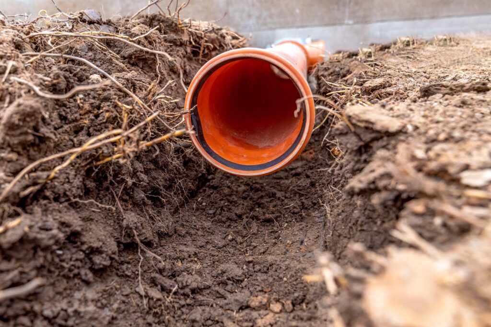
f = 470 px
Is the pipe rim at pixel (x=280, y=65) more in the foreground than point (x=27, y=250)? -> no
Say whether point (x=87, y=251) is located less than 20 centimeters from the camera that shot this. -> no
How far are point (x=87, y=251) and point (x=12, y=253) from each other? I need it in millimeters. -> Around 59 millimeters.
